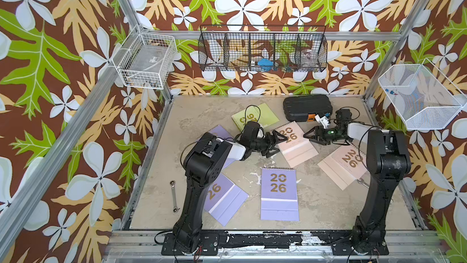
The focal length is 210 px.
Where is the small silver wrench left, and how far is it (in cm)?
(172, 182), 90.2 cm
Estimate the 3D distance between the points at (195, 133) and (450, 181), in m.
1.059
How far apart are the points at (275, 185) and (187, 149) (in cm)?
46.4
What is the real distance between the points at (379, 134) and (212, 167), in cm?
48.0
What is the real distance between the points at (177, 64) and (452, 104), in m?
1.180
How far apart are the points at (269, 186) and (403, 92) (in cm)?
75.5
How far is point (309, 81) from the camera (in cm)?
118.9
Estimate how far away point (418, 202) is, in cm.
88.0
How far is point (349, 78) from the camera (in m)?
1.163
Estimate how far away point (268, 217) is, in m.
0.811
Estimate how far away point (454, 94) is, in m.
0.704
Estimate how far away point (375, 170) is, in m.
0.570
